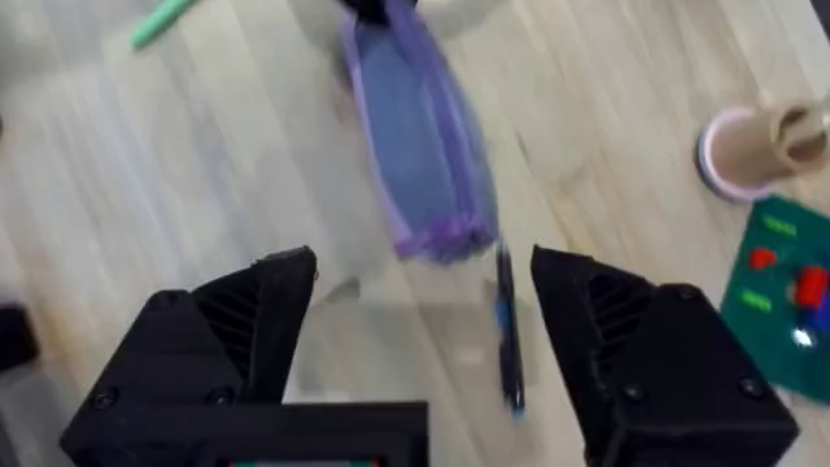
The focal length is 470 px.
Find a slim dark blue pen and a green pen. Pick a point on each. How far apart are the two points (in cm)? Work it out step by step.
Slim dark blue pen: pixel (506, 340), depth ≈ 38.5 cm
Green pen: pixel (164, 20), depth ≈ 37.9 cm
Offset in the image plane ≈ 37.7 cm
Depth offset = 38.5 − 37.9 = 0.6 cm
Distance = √(offset in the image plane² + depth offset²) = √(37.7² + 0.6²) = 37.7 cm
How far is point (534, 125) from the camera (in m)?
0.407
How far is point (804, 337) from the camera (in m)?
0.408
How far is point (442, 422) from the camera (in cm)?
37.9
